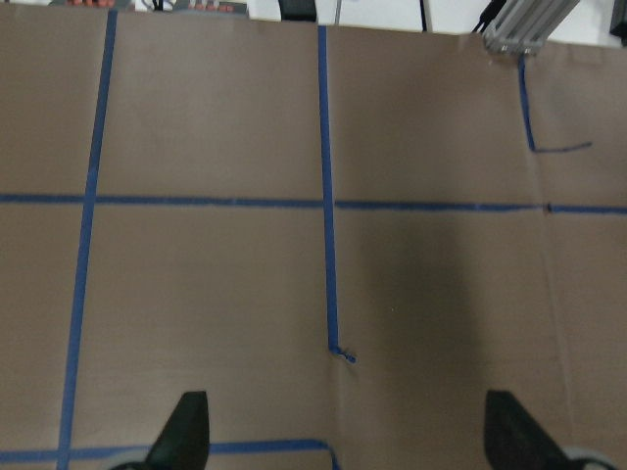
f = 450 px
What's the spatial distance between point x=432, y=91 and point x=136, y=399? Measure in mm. 433 millimeters
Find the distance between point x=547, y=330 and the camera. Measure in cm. 46.6 centimeters
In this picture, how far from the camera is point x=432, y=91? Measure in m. 0.496 meters
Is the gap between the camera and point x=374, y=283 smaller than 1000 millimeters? yes
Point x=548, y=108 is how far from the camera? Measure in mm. 507 millimeters
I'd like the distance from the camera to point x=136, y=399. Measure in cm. 41.8 centimeters
